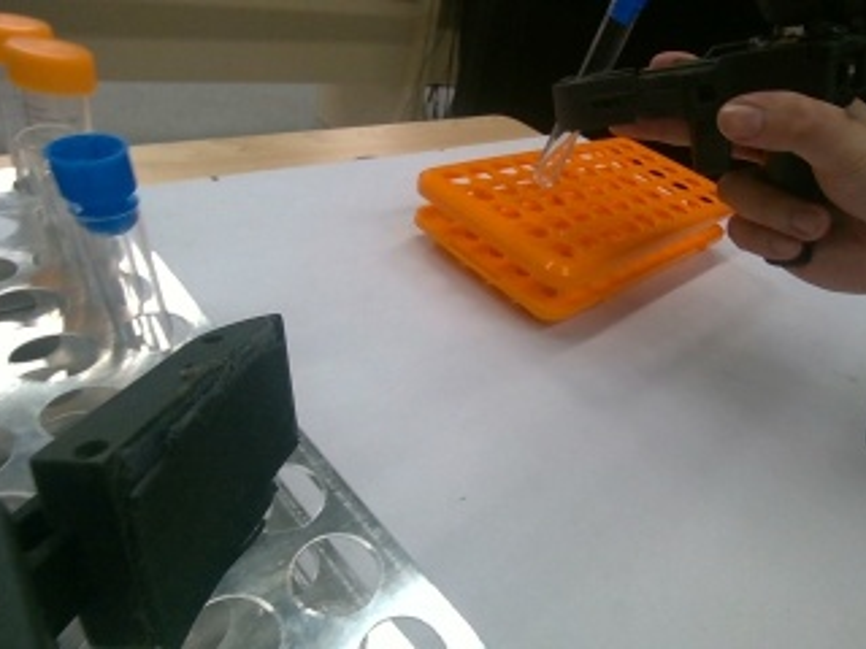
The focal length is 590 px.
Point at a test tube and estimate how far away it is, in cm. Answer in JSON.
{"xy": [87, 155], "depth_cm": 13.6}
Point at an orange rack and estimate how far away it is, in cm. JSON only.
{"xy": [561, 242], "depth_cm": 33.3}
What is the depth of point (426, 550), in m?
0.215
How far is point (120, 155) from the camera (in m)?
0.131
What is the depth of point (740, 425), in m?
0.318
